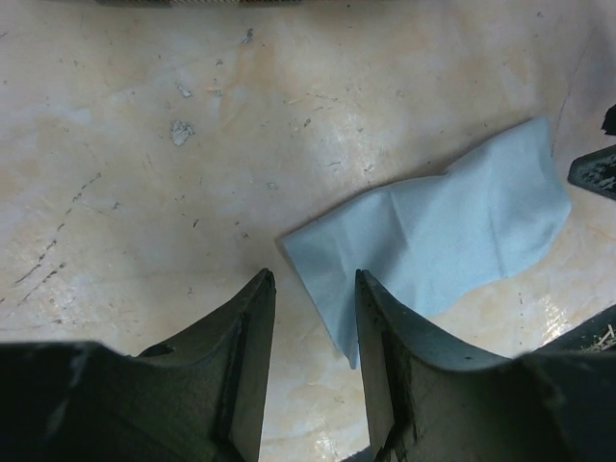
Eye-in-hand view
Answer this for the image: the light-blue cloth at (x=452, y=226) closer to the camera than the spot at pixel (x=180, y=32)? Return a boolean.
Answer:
false
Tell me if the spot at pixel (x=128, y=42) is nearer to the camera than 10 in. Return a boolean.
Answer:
true
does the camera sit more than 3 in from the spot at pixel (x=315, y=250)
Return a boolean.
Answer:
true
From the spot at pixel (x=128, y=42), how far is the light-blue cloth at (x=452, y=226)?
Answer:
around 14.6 cm
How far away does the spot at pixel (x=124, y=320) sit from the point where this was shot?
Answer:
around 14.4 cm
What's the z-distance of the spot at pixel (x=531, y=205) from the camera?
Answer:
around 17.9 cm
